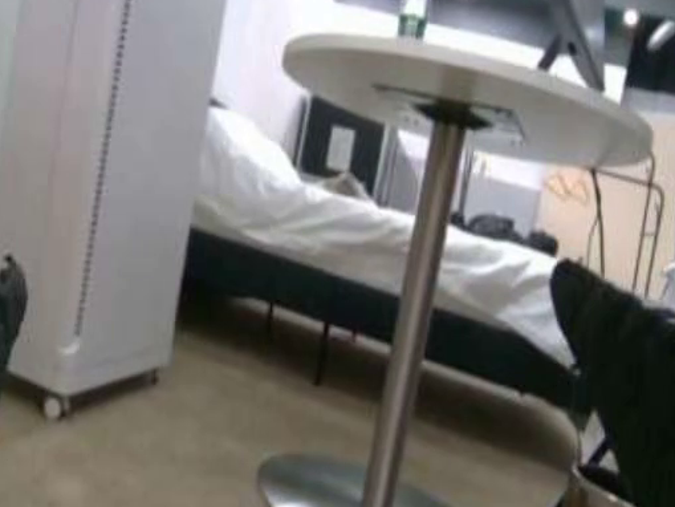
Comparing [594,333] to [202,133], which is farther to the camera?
[202,133]

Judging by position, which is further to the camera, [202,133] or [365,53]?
[202,133]

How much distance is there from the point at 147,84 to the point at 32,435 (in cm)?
61.7

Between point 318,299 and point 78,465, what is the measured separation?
1265 millimetres

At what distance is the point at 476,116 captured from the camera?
4.250ft

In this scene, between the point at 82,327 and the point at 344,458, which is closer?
the point at 82,327

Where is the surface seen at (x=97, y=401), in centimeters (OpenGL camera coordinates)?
(-58.3, -26.9, -148.1)

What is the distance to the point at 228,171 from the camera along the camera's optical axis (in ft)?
7.68

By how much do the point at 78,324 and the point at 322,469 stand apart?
2.051 feet

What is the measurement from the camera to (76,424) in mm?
1315

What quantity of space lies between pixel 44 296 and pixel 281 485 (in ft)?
1.94

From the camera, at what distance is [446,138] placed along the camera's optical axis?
4.348 ft

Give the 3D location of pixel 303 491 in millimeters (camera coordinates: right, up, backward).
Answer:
(-76, -380, -1355)

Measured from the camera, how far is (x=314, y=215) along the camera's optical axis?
2.29 metres

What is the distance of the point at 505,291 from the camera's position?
2175 mm

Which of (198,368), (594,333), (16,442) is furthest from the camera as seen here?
(198,368)

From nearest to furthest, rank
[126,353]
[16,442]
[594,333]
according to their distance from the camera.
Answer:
[594,333], [16,442], [126,353]

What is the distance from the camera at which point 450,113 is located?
132.7cm

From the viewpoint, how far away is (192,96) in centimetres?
160.5

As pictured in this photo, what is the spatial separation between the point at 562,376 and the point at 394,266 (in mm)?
592

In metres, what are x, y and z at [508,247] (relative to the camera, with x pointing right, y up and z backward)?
(0.556, 0.014, -2.236)

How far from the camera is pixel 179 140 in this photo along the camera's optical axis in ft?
5.17

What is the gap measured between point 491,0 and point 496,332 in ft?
16.31
